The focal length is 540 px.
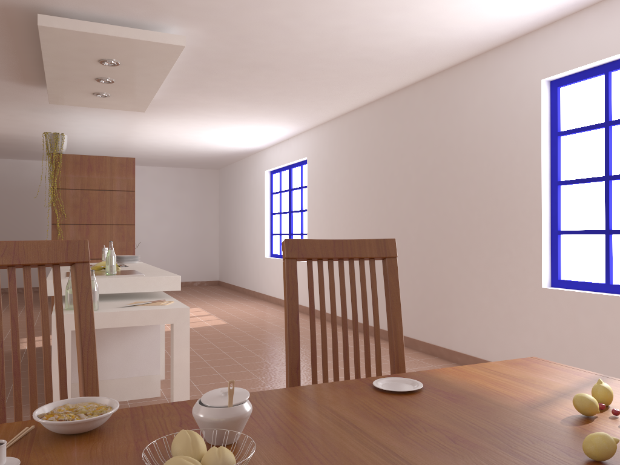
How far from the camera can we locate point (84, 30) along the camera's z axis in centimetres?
339

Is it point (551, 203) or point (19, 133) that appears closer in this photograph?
point (551, 203)

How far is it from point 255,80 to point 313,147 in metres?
2.29

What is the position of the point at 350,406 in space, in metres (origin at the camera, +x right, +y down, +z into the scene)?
(0.08, 0.34, 1.04)

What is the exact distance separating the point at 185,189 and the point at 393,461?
1097cm

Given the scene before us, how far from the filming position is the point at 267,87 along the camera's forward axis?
17.0ft

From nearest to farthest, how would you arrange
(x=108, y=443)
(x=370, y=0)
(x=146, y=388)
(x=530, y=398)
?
(x=108, y=443)
(x=530, y=398)
(x=370, y=0)
(x=146, y=388)

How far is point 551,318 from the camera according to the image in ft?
11.9

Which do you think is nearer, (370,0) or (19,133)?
(370,0)

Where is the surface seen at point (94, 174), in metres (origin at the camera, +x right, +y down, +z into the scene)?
(-2.50, -0.68, 6.22)

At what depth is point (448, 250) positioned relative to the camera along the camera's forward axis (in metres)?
4.59

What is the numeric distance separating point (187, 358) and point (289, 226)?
5.10m

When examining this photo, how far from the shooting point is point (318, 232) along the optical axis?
6983 mm

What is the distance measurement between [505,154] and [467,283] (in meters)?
1.08

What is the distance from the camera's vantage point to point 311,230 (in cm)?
719

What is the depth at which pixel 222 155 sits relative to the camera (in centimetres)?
954

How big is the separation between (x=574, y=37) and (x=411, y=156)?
1.88 m

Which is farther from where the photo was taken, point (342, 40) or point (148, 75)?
point (148, 75)

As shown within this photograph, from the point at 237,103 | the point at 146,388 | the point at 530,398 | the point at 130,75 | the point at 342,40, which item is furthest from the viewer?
the point at 237,103

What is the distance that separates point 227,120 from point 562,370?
5.87 m

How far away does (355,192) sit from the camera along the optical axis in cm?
610

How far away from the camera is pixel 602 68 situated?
3369 mm

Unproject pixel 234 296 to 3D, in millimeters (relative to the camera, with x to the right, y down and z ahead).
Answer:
(-1338, 1125, 9457)
